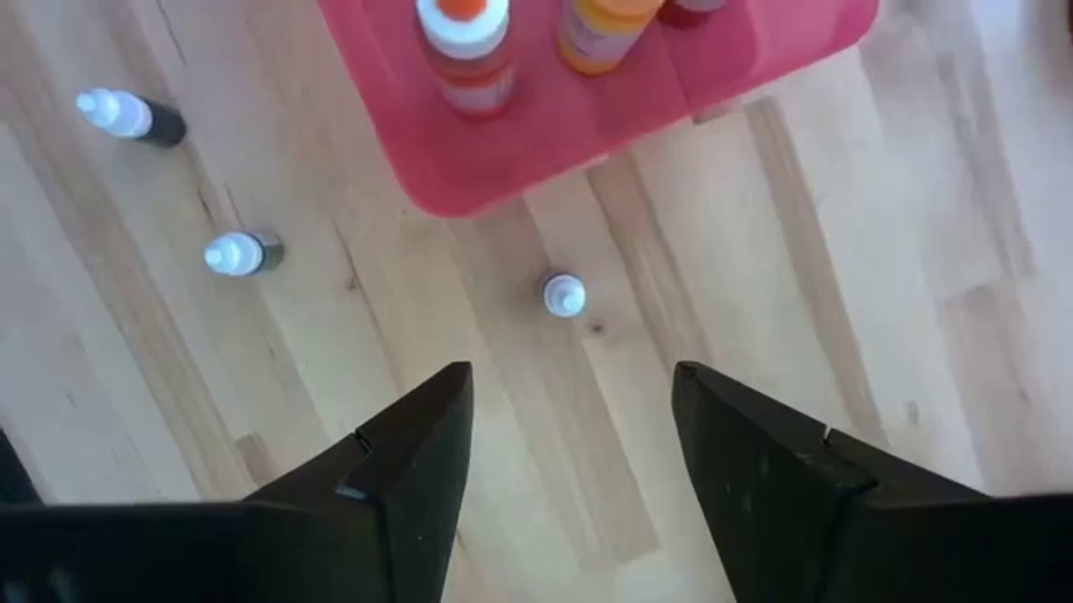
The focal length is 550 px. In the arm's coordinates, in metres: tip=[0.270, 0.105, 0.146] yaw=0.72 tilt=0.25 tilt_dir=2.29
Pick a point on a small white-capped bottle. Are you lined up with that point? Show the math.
Small white-capped bottle: pixel (567, 297)
Where the gripper would land: (559, 313)
Offset right in the picture ≈ 0.002 m
Offset up in the picture ≈ 0.007 m
Picture right, in the arm's axes = (cos(yaw), sin(yaw)) = (cos(0.72), sin(0.72)) = (0.752, 0.659)
Picture up, in the arm's axes = (-sin(yaw), cos(yaw)) = (-0.659, 0.752)
Move = offset right × picture right + offset up × picture up = 0.002 × (0.752, 0.659) + 0.007 × (-0.659, 0.752) = (-0.003, 0.007) m
Goal = tip + move = (0.270, 0.105) + (-0.003, 0.007) = (0.267, 0.112) m
Distance to move = √((-0.003)² + 0.007²) = 0.008 m
Lined up (within 0.02 m)? 0.008 < 0.02, so yes
